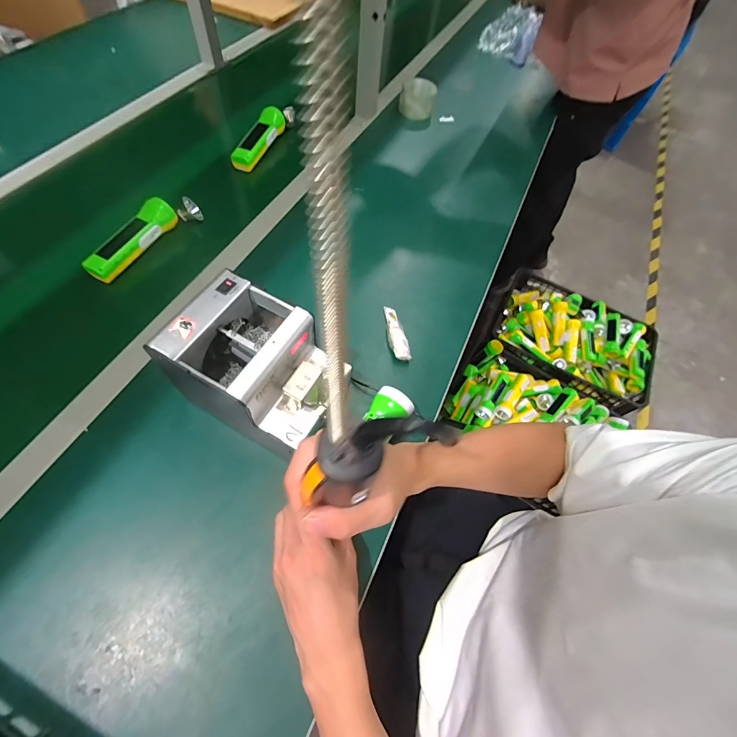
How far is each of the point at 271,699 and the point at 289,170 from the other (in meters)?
0.970

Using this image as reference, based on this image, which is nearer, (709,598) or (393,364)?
(709,598)

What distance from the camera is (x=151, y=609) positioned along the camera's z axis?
36.3 centimetres

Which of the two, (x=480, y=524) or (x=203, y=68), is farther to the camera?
(x=203, y=68)

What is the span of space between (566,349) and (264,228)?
3.796 feet

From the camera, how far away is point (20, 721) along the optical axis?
313mm

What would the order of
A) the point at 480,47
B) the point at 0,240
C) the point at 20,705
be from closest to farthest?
the point at 20,705 → the point at 0,240 → the point at 480,47

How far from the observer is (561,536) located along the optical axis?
0.360m

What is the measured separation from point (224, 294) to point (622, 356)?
53.76 inches

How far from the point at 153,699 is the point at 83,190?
37.21 inches

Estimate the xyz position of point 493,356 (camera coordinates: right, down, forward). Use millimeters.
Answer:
(446, -42, 1267)

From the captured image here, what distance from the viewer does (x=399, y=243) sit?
66.8cm

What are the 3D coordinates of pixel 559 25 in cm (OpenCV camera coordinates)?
(47.2, -85.0, 88.1)

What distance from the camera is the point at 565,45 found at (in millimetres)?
893

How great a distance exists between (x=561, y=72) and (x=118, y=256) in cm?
115.0

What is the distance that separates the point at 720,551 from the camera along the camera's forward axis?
225 mm

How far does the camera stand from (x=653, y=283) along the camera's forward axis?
5.660 ft

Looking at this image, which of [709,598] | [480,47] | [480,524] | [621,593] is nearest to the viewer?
[709,598]

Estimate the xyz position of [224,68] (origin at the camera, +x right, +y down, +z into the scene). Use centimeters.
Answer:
(-38.5, -79.9, 93.0)

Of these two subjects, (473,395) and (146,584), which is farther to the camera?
(473,395)

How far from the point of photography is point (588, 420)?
111.2 cm

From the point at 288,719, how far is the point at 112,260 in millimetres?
646

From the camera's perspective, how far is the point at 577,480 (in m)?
0.354
